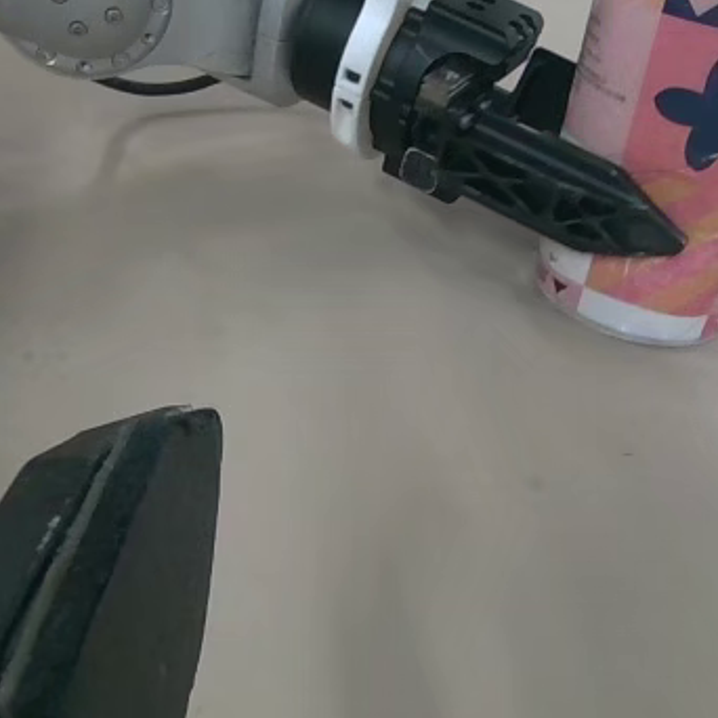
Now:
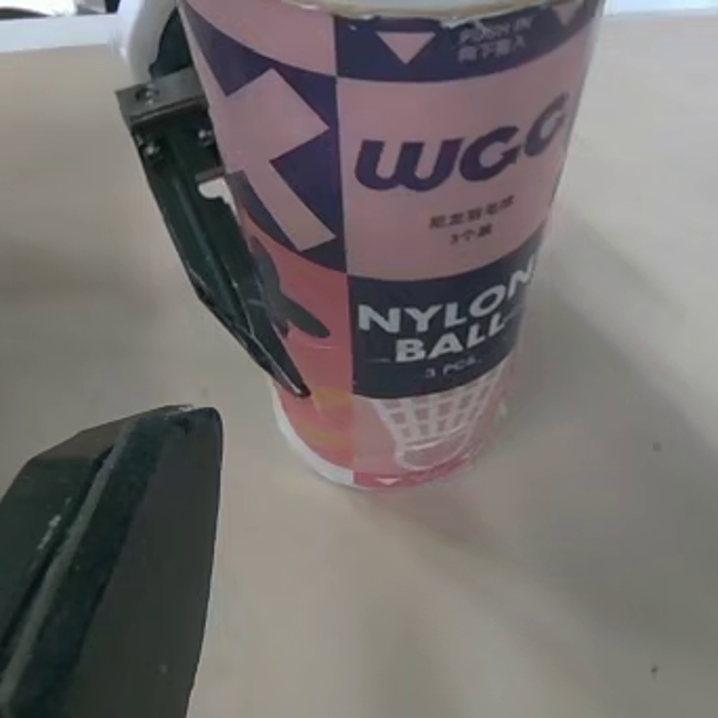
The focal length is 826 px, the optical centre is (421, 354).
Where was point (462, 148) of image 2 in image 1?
moved
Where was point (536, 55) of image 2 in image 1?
moved
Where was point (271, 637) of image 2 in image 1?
hidden
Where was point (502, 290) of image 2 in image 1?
moved
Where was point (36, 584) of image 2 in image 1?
on the gripper
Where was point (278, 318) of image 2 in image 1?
moved
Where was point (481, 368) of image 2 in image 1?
moved
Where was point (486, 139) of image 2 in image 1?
moved
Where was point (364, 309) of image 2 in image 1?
moved
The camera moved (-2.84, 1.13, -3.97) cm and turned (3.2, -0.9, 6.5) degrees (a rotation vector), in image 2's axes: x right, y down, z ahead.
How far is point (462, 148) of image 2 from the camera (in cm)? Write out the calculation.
Match in image 1: it moved, so can't triangulate
Depth ~ 13.1 cm
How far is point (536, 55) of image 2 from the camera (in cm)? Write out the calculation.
Match in image 1: it moved, so can't triangulate
Depth ~ 12.3 cm
